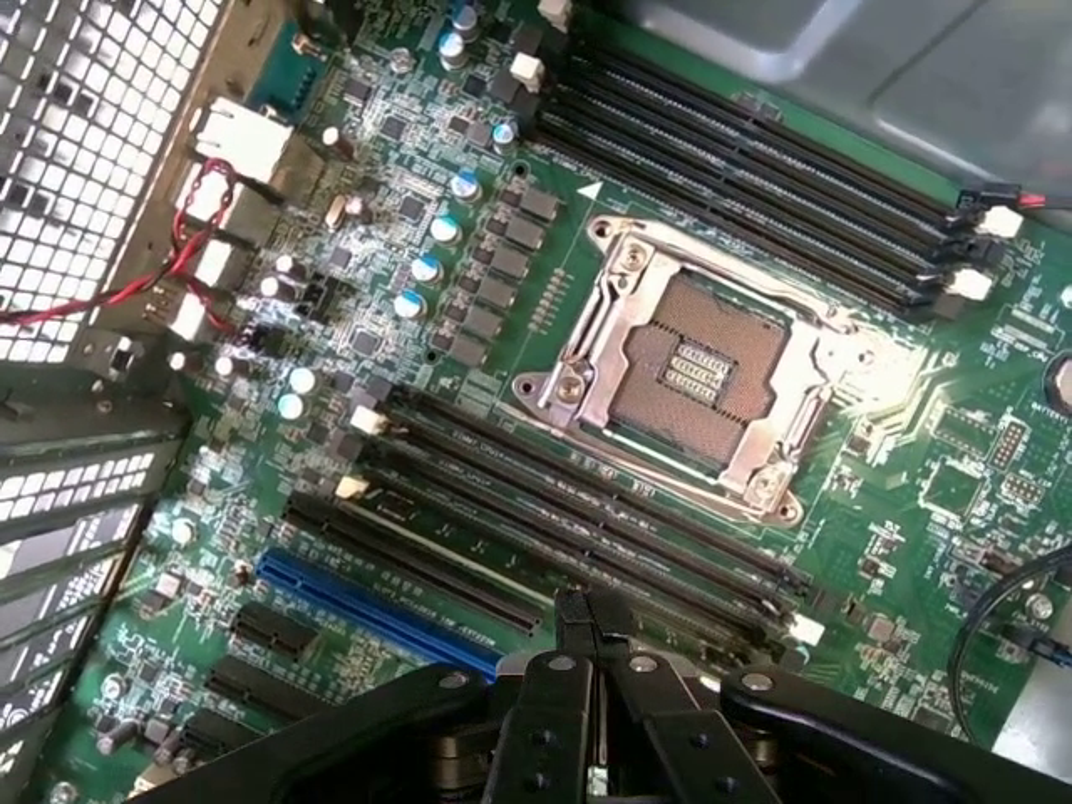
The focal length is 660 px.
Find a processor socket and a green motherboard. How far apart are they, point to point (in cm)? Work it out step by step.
Processor socket: pixel (697, 369), depth ~ 21.3 cm
Green motherboard: pixel (935, 464), depth ~ 21.2 cm
Gap in the image plane ~ 8.3 cm
Depth gap = 21.3 - 21.2 = 0.1 cm
Distance = sqrt(gap in the image plane**2 + depth gap**2) = sqrt(8.3**2 + 0.1**2) = 8.3 cm
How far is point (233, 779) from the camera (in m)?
0.075
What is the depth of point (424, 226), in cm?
21.5
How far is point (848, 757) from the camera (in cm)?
8.7
